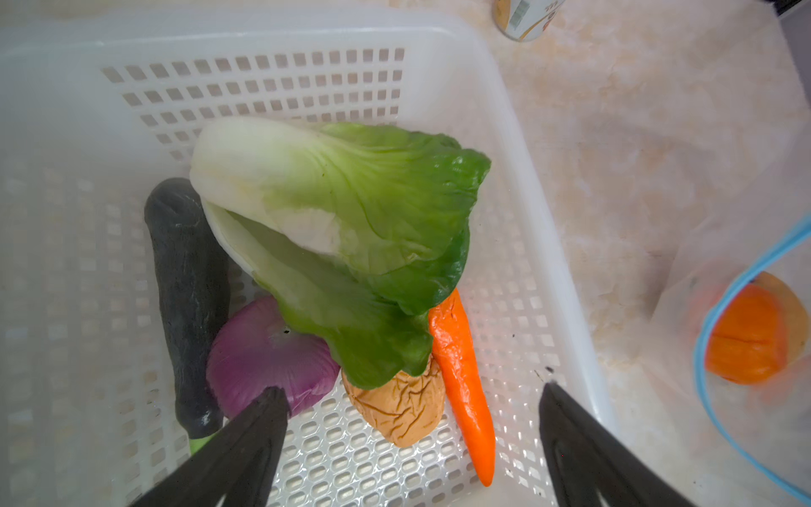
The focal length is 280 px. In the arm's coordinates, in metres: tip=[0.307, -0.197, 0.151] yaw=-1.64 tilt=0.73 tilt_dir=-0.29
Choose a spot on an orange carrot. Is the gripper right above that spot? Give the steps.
Orange carrot: at (461, 373)
Going straight down, the gripper lands at: (386, 373)
Offset right in the picture: about 0.060 m
Offset up in the picture: about -0.010 m
Picture right, in the arm's axes = (cos(yaw), sin(yaw)) = (cos(-1.64), sin(-1.64)) = (-0.069, -0.998)
Picture up, in the arm's axes = (-sin(yaw), cos(yaw)) = (0.998, -0.069)
Move = offset right * picture right + offset up * picture up = 0.060 * (-0.069, -0.998) + (-0.010) * (0.998, -0.069) = (-0.014, -0.059) m
New position = tip + move = (0.307, -0.197) + (-0.014, -0.059) = (0.293, -0.256) m
Length of the move = sqrt((-0.014)^2 + (-0.059)^2) = 0.061 m
Lined up (within 0.02 m)? 0.061 >= 0.02, so no
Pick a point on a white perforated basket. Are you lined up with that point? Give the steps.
White perforated basket: at (518, 145)
Going straight down, the gripper lands at: (386, 373)
Offset right in the picture: about 0.074 m
Offset up in the picture: about 0.119 m
Picture right, in the arm's axes = (cos(yaw), sin(yaw)) = (cos(-1.64), sin(-1.64)) = (-0.069, -0.998)
Picture up, in the arm's axes = (-sin(yaw), cos(yaw)) = (0.998, -0.069)
Move = offset right * picture right + offset up * picture up = 0.074 * (-0.069, -0.998) + 0.119 * (0.998, -0.069) = (0.114, -0.082) m
New position = tip + move = (0.307, -0.197) + (0.114, -0.082) = (0.421, -0.279) m
Length of the move = sqrt(0.114^2 + (-0.082)^2) = 0.140 m
Lined up (within 0.02 m)? 0.140 >= 0.02, so no
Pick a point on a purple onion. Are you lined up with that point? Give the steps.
Purple onion: at (263, 355)
Going straight down, the gripper lands at: (386, 373)
Offset right in the picture: about -0.065 m
Offset up in the picture: about 0.009 m
Picture right, in the arm's axes = (cos(yaw), sin(yaw)) = (cos(-1.64), sin(-1.64)) = (-0.069, -0.998)
Picture up, in the arm's axes = (-sin(yaw), cos(yaw)) = (0.998, -0.069)
Move = offset right * picture right + offset up * picture up = -0.065 * (-0.069, -0.998) + 0.009 * (0.998, -0.069) = (0.013, 0.064) m
New position = tip + move = (0.307, -0.197) + (0.013, 0.064) = (0.320, -0.133) m
Length of the move = sqrt(0.013^2 + 0.064^2) = 0.065 m
Lined up (within 0.02 m)? 0.065 >= 0.02, so no
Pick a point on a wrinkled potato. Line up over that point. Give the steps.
Wrinkled potato: at (404, 408)
Going straight down, the gripper lands at: (386, 373)
Offset right in the picture: about 0.015 m
Offset up in the picture: about -0.024 m
Picture right, in the arm's axes = (cos(yaw), sin(yaw)) = (cos(-1.64), sin(-1.64)) = (-0.069, -0.998)
Picture up, in the arm's axes = (-sin(yaw), cos(yaw)) = (0.998, -0.069)
Move = offset right * picture right + offset up * picture up = 0.015 * (-0.069, -0.998) + (-0.024) * (0.998, -0.069) = (-0.025, -0.013) m
New position = tip + move = (0.307, -0.197) + (-0.025, -0.013) = (0.282, -0.210) m
Length of the move = sqrt((-0.025)^2 + (-0.013)^2) = 0.028 m
Lined up to begin with (within 0.02 m)? 0.028 >= 0.02, so no
